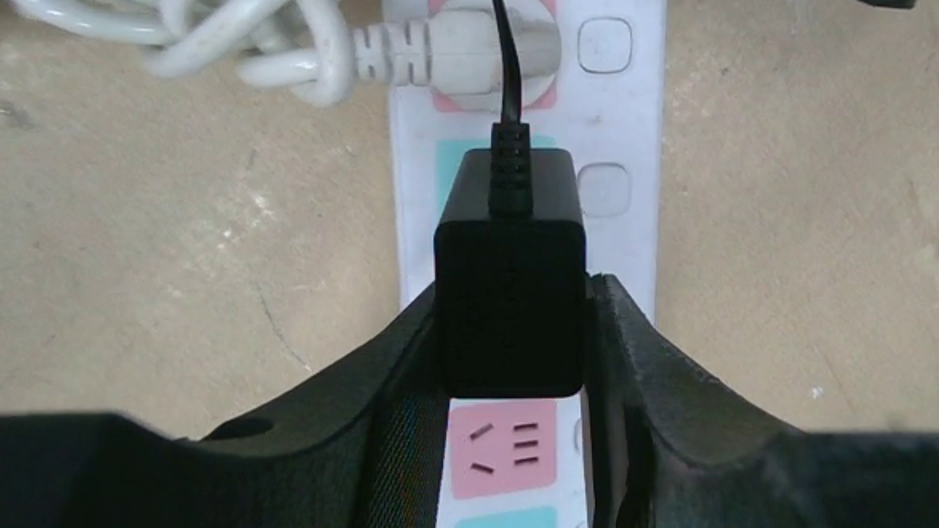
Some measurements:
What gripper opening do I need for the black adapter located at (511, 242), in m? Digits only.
0.025
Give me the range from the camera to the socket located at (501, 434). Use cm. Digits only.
21.6
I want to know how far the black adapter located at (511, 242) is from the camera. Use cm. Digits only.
11.7
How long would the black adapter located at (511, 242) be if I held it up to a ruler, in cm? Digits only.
5.1
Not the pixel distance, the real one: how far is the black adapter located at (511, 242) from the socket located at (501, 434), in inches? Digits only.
4.8
